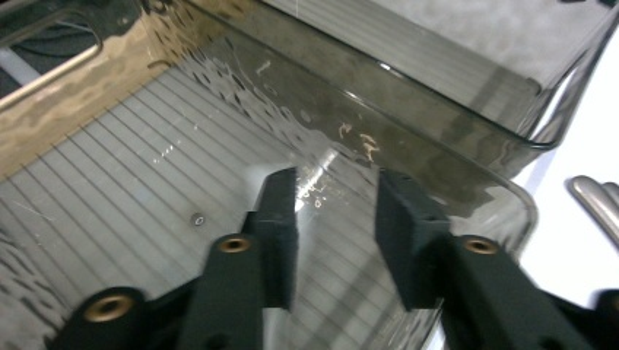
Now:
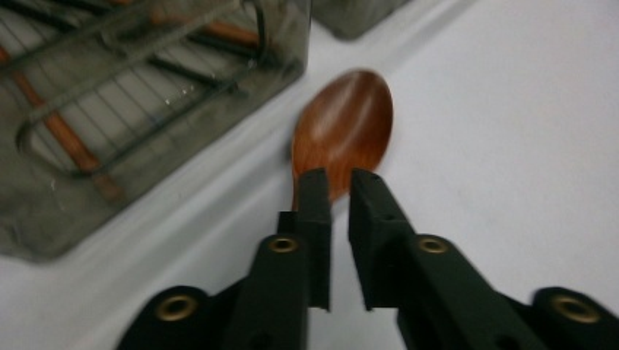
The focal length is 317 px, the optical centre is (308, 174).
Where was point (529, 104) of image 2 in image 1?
out of view
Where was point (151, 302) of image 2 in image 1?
on the gripper
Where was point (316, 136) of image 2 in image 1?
out of view
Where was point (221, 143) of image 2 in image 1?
out of view
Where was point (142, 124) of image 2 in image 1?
out of view
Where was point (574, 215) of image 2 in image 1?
out of view
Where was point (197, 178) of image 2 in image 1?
out of view
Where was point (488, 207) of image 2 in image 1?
out of view
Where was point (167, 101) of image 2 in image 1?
out of view
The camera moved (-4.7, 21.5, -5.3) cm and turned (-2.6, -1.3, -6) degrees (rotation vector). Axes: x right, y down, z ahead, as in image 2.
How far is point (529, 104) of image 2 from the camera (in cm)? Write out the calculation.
In image 1: out of view, so can't triangulate
Depth ~ 17.1 cm
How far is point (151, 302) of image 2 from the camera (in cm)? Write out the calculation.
In image 1: it moves with the camera, so can't triangulate
Depth ~ 5.7 cm
